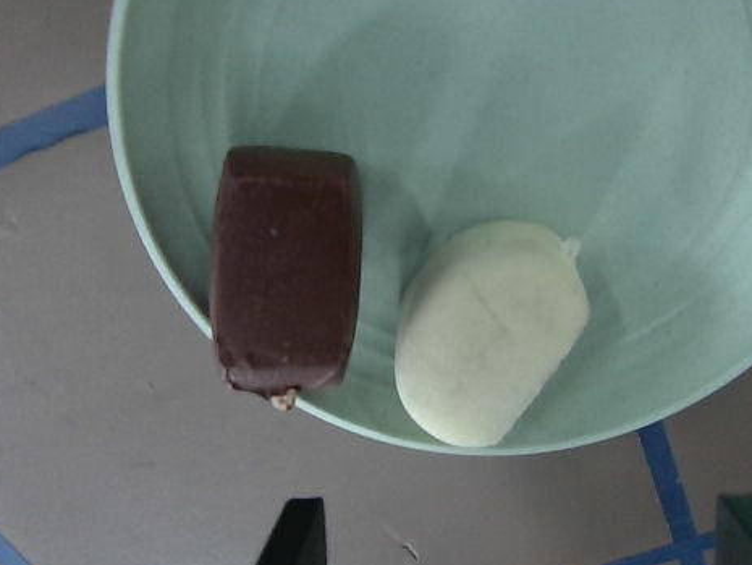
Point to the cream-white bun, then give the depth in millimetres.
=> (490, 332), 198 mm
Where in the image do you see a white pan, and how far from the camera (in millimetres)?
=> I can't spot any white pan.
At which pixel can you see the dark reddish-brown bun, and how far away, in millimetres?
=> (285, 271), 182 mm
